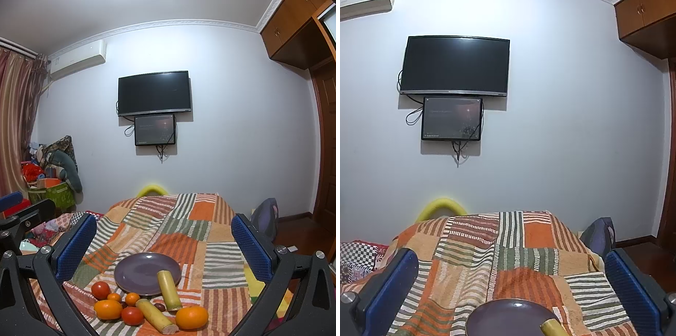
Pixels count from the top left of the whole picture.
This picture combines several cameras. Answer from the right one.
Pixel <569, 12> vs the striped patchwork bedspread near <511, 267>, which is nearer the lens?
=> That would be the striped patchwork bedspread near <511, 267>.
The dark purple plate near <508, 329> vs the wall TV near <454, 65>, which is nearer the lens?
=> That would be the dark purple plate.
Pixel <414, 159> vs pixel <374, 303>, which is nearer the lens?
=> That would be pixel <374, 303>.
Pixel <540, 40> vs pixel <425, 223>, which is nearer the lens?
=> That would be pixel <425, 223>.
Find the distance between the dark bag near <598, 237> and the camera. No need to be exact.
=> Around 1.5 m.
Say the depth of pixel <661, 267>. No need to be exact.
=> I'd estimate 1.5 m.
